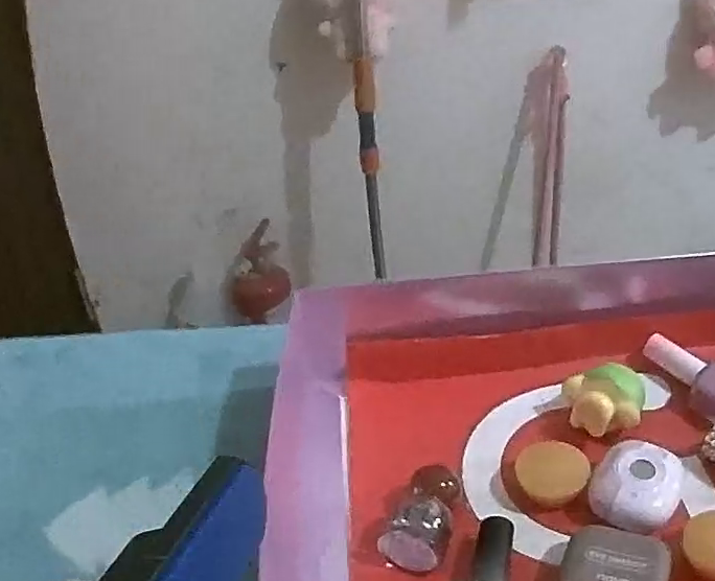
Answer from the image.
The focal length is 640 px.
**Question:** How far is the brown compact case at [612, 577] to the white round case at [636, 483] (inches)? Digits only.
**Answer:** 2.2

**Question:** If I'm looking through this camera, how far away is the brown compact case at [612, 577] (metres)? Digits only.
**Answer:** 0.239

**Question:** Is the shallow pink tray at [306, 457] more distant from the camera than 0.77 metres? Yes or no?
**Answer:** No

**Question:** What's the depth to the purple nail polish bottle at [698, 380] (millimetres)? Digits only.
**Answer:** 331

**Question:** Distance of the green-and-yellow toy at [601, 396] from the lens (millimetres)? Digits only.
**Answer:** 321

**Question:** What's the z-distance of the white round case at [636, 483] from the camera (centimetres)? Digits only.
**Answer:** 27.6

